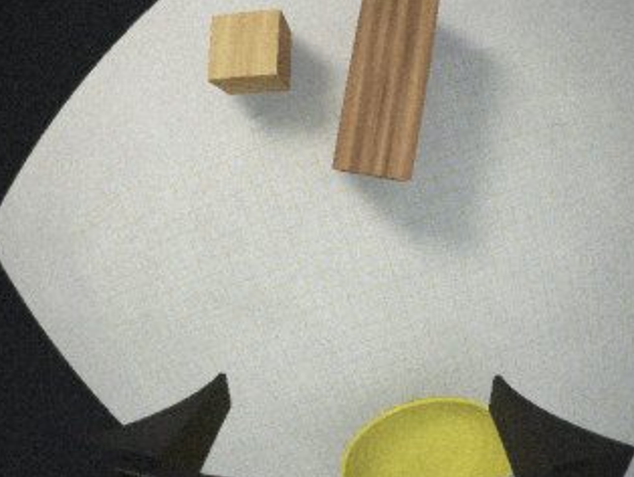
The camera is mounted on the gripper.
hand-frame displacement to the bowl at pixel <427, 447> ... 4.7 cm to the right; 11.0 cm down; 9.1 cm forward
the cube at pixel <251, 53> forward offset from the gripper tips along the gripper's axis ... 6.3 cm
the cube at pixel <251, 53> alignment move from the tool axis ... 5.7 cm to the left; 14.7 cm up
